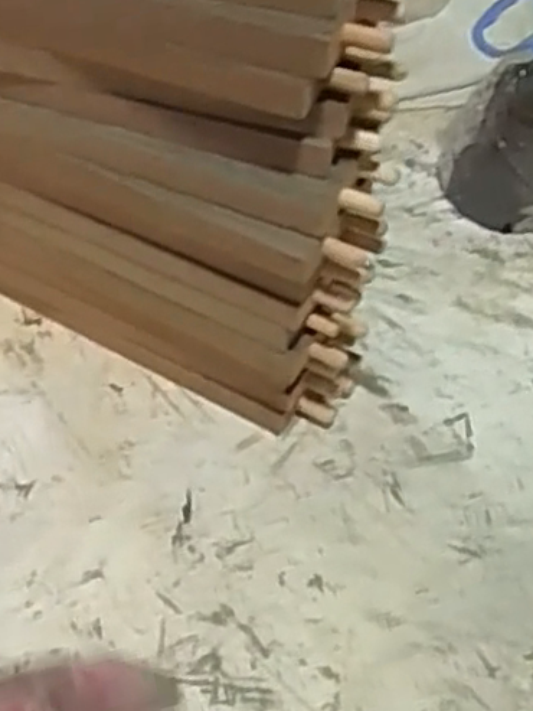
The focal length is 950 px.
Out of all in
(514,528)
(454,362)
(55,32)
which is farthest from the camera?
(454,362)

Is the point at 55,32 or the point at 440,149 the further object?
the point at 440,149

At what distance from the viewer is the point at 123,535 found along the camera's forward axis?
421mm

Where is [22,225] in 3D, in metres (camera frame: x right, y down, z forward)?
(-0.117, -0.062, 0.450)

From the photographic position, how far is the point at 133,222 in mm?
402

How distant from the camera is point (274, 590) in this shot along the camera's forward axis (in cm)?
40.9

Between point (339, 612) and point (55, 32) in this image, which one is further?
point (339, 612)

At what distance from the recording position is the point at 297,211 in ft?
1.200

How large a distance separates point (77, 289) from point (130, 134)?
0.116 m

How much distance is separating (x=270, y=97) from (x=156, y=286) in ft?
0.379

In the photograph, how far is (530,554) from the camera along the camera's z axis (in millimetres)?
427

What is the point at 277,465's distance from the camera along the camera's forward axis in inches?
17.69

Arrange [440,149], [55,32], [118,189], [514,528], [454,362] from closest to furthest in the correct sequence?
[55,32] < [118,189] < [514,528] < [454,362] < [440,149]

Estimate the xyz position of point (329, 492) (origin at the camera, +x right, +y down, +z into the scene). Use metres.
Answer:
(0.029, 0.063, 0.441)

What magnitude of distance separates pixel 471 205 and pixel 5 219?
265mm

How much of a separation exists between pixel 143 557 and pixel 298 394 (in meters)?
0.105

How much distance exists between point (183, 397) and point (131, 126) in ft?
0.490

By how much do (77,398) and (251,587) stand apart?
0.131 m

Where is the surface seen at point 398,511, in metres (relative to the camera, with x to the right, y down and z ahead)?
(0.060, 0.071, 0.436)

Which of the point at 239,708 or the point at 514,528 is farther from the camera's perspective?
the point at 514,528

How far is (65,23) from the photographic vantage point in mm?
351

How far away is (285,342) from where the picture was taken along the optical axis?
405mm

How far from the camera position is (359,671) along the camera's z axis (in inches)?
15.32
